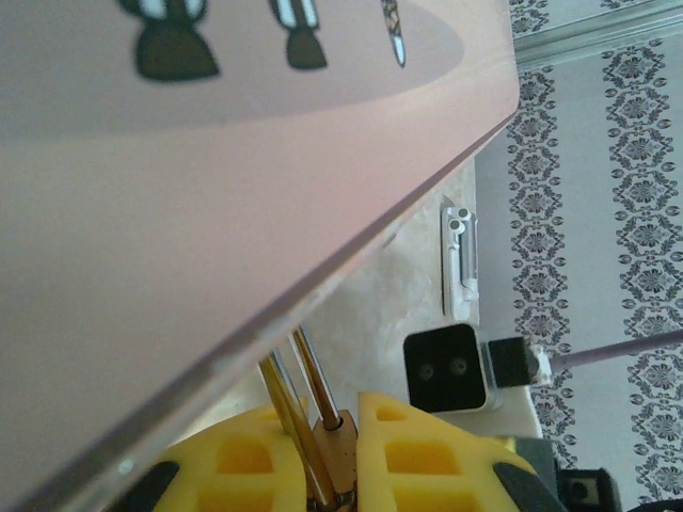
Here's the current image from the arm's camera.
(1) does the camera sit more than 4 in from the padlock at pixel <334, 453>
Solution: no
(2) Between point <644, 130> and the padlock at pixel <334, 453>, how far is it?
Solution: 26.8 in
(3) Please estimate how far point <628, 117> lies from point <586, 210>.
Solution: 5.5 in
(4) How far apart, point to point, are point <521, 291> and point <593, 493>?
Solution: 19.1 in
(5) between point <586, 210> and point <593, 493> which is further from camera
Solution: point <586, 210>
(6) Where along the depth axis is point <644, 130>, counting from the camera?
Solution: 22.2 in
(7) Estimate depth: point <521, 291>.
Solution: 23.8 in
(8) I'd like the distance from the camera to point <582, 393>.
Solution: 21.6 in
